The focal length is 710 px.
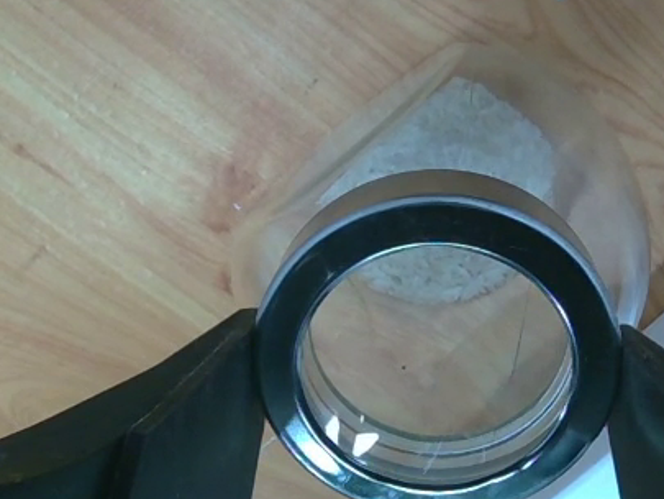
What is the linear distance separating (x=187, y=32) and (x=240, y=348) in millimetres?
124

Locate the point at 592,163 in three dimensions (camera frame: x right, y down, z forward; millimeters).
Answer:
(81, -27, 212)

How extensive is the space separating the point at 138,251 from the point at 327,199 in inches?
2.63

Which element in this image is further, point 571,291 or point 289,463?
point 289,463

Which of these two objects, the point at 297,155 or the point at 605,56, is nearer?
the point at 605,56

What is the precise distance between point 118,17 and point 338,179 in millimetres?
80

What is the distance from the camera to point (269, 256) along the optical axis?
241mm

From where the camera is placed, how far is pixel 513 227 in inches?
4.62

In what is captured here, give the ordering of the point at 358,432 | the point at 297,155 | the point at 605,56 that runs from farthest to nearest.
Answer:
1. the point at 297,155
2. the point at 605,56
3. the point at 358,432

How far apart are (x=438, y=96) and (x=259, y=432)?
11.8 cm

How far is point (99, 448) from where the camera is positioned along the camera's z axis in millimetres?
85

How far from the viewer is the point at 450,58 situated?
0.209 m

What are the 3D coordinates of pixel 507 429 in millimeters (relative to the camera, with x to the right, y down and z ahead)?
(34, 35, 134)

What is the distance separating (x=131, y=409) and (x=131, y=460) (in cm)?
1.4

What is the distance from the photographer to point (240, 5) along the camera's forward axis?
214 mm

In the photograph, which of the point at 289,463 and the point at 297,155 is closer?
the point at 297,155

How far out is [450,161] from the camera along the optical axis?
21.9 cm

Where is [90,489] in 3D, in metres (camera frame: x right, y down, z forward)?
(-0.025, 0.025, 0.078)

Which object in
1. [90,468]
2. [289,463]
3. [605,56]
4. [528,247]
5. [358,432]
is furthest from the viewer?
[289,463]

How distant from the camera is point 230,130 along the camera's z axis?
0.228 meters

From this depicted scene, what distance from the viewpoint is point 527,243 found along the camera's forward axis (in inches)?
4.65

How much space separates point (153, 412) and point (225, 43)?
0.484ft

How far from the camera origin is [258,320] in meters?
0.132
